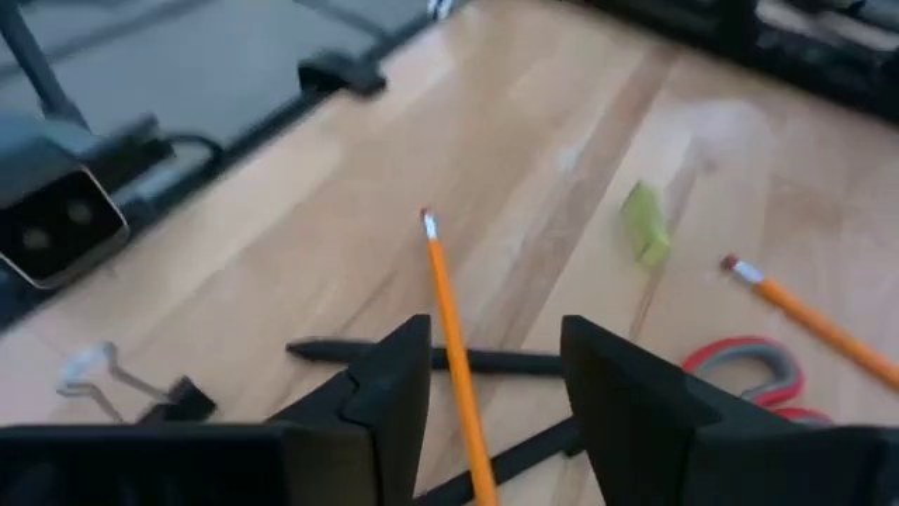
Query: Suppose the black pen at 490,361 and the small green scrap at 645,224 switched positions. On which side of the black pen at 490,361 would the small green scrap at 645,224 then be, left or right?
(1) right (2) left
Result: (2)
Query: Turning the picture a quarter turn counterclockwise, is the black pen at 490,361 then below or above the small green scrap at 645,224?
(1) above (2) below
Result: (2)
Query: If y grows downward from the top of the photo, does the small green scrap at 645,224 have a smaller y than the black pen at 490,361?
(1) no (2) yes
Result: (2)
